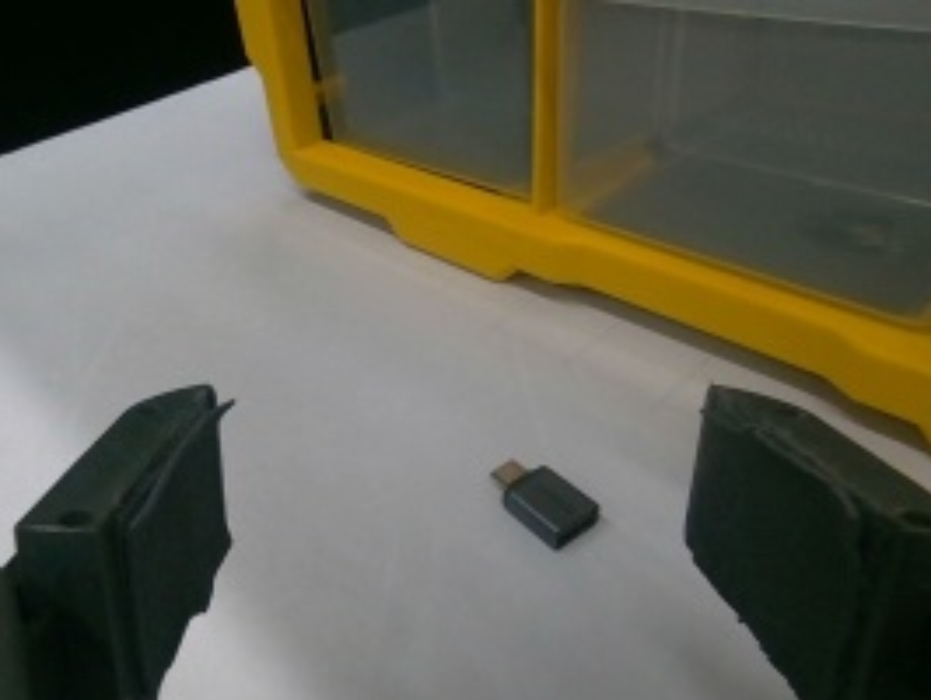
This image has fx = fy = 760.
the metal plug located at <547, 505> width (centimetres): 1.4
